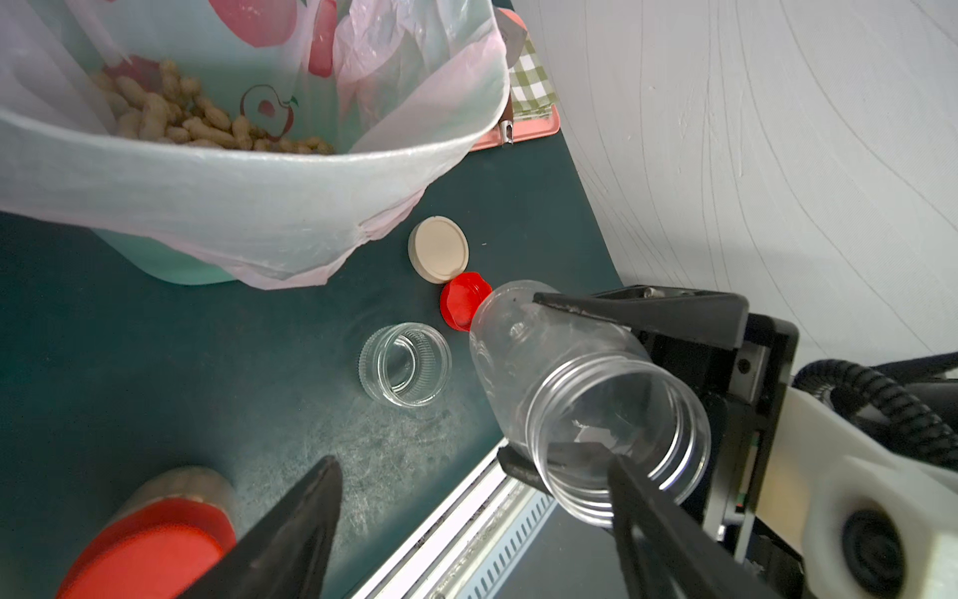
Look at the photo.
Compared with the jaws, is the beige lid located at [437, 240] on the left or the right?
I'd say left.

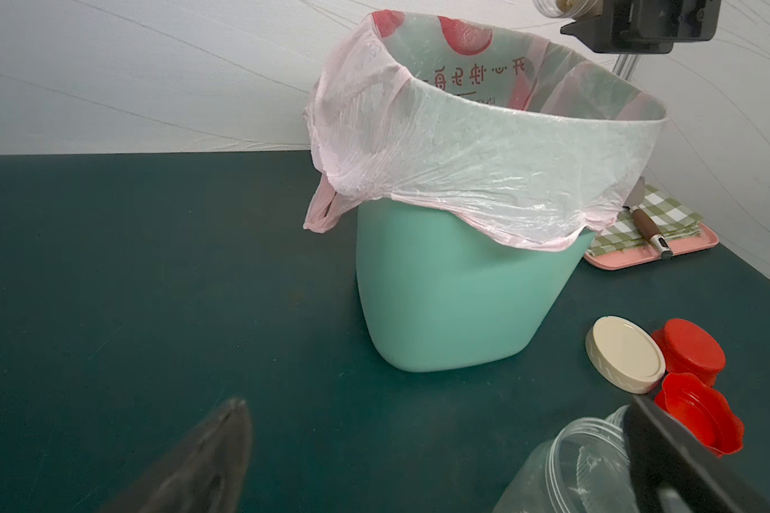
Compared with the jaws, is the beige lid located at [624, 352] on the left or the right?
I'd say right.

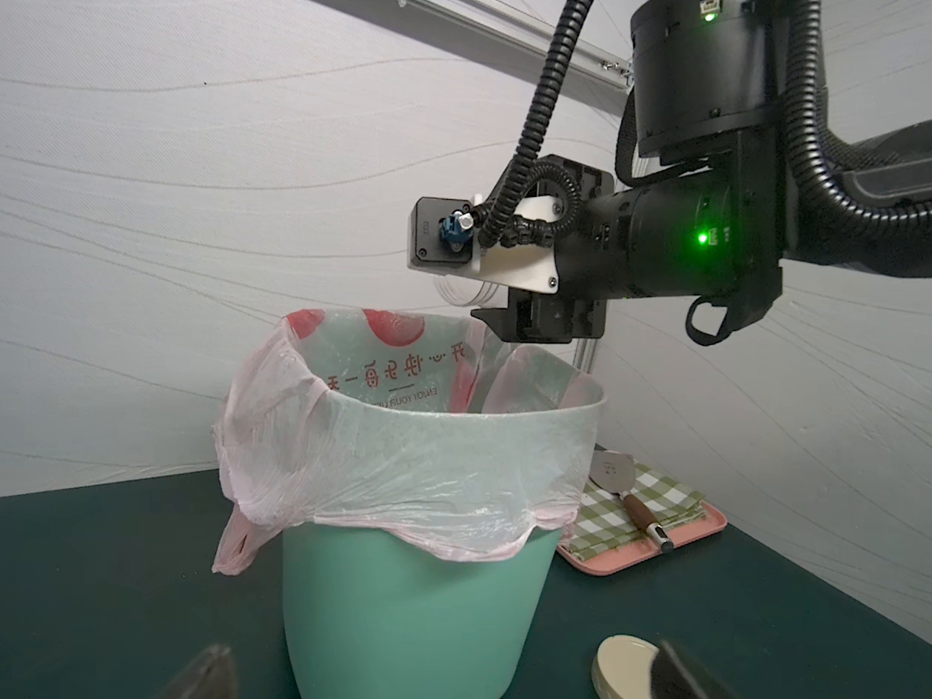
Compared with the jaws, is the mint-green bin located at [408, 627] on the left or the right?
I'd say left.

